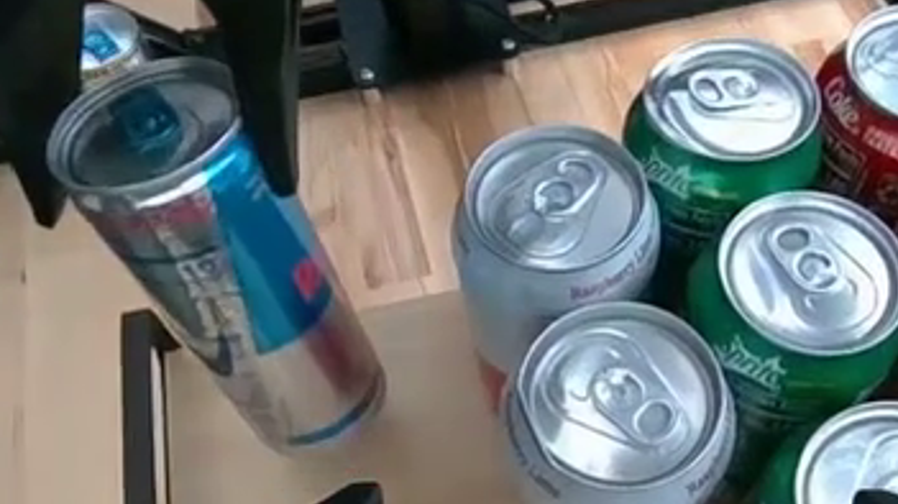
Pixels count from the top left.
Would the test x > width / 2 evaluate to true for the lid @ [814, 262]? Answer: yes
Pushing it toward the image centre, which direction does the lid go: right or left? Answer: left
